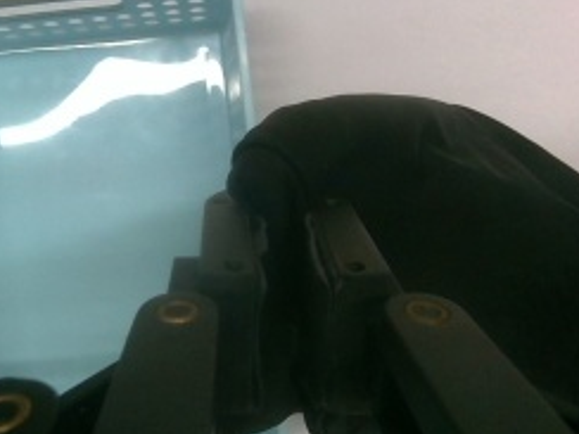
(1) Which is closer to where the photo was taken from, point x=8, y=364 or point x=456, y=335?
Solution: point x=456, y=335
(2) Which is the more distant of point x=321, y=404 and point x=312, y=24?
Solution: point x=312, y=24
(3) Identify the one closer to the camera: point x=193, y=269 or point x=91, y=217.
Solution: point x=193, y=269
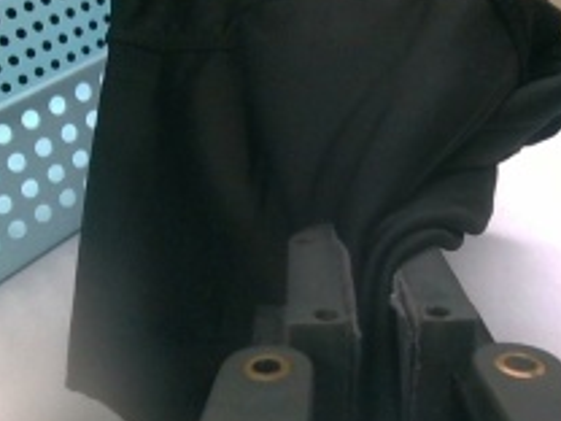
(4) Which is closer to where the photo was taken from, point x=117, y=141 or point x=6, y=190?
Solution: point x=117, y=141
(5) Which is the more distant of point x=209, y=368 and point x=354, y=36?
Solution: point x=209, y=368
(6) Identify the one closer to the camera: point x=206, y=284 or point x=57, y=206.
Solution: point x=206, y=284
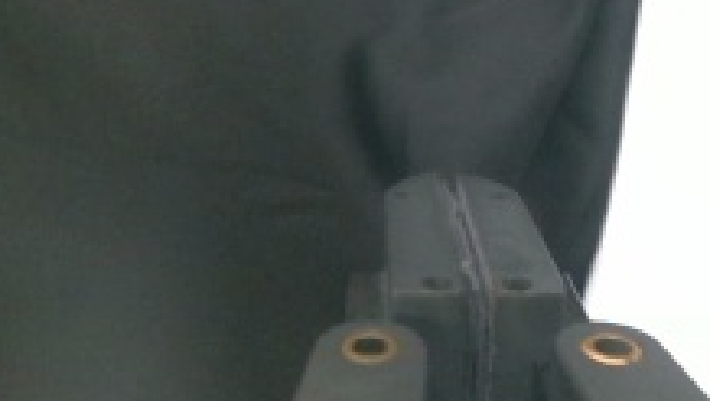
(7) Which is closer to where the photo was taken from, point x=213, y=291 or point x=102, y=1?
Solution: point x=213, y=291
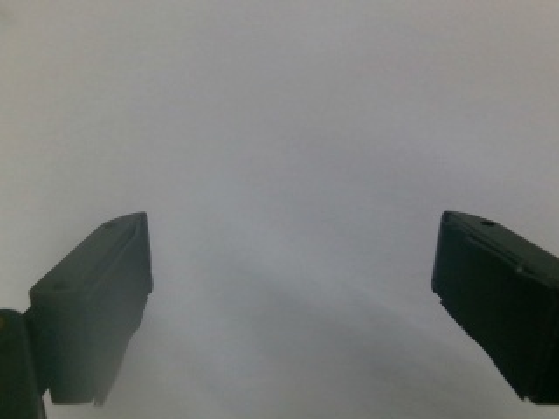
(8) Which is closer to where the photo was taken from, point x=201, y=30 or point x=135, y=119?
Solution: point x=135, y=119
